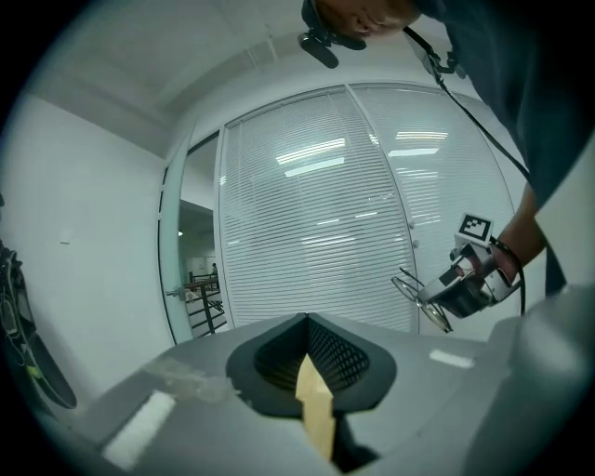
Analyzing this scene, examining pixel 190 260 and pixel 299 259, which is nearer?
pixel 299 259

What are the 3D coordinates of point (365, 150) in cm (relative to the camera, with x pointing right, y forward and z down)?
(40.3, 72.4, -53.9)

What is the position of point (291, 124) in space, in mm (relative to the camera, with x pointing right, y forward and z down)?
(-58, 852, -833)

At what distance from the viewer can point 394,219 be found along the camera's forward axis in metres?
0.665

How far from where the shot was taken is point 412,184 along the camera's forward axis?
0.650 meters

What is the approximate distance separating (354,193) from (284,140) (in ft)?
1.993

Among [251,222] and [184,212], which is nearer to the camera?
[251,222]

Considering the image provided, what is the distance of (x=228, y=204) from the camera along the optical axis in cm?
89.7

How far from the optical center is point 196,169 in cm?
138.1

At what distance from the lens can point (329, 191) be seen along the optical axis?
75.6 centimetres

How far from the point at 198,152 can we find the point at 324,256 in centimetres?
161.7

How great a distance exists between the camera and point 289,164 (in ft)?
2.707

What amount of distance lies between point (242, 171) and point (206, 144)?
0.718 meters

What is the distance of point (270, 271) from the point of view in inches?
31.23

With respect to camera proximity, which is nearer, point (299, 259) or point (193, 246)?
point (299, 259)

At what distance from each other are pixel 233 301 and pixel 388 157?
132.4 centimetres

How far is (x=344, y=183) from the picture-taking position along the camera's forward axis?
0.741 metres
